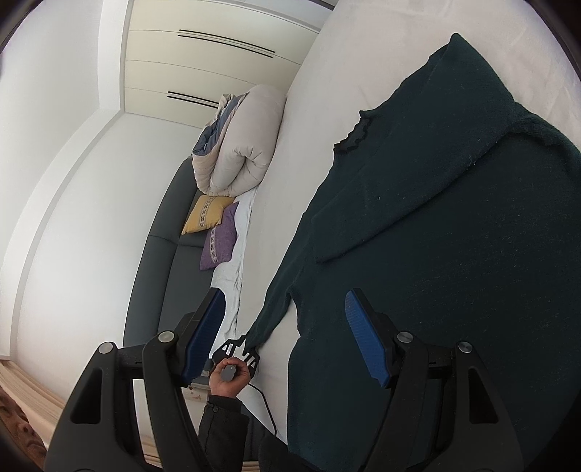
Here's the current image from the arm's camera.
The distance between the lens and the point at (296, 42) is 1.9 m.
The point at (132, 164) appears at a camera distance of 2.1 m.
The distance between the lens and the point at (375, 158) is 0.4 m.
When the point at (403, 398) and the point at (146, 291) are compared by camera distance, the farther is the point at (146, 291).
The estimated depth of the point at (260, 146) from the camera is 1.3 m.
